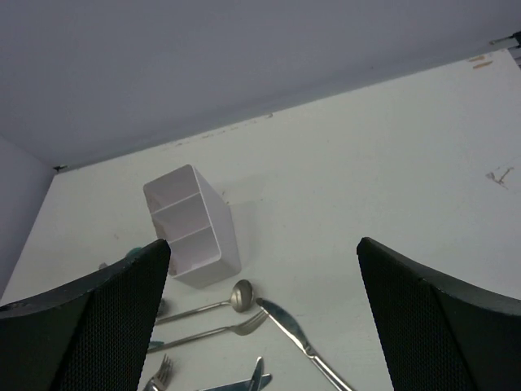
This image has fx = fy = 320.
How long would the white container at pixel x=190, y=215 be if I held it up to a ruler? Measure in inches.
7.5 in
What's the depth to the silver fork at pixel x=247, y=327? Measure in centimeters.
47.7 cm
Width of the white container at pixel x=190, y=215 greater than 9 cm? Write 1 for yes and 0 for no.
1
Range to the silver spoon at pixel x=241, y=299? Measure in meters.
0.483 m
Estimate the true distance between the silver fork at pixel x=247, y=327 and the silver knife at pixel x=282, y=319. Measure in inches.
2.2 in
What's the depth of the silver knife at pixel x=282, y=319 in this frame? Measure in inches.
18.3 in
